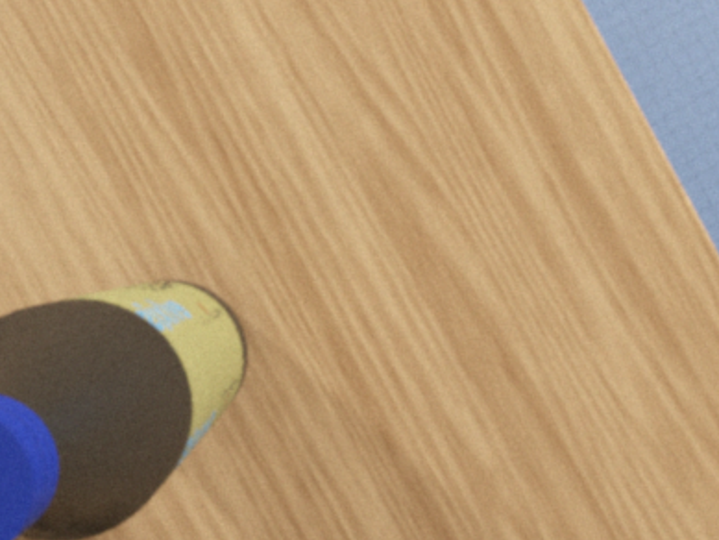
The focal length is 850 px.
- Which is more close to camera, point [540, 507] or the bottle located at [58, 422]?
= bottle located at [58, 422]
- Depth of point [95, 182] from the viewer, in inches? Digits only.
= 13.1
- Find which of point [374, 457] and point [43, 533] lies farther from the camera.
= point [374, 457]
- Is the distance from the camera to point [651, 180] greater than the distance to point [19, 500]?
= yes
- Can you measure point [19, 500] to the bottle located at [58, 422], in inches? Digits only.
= 0.9
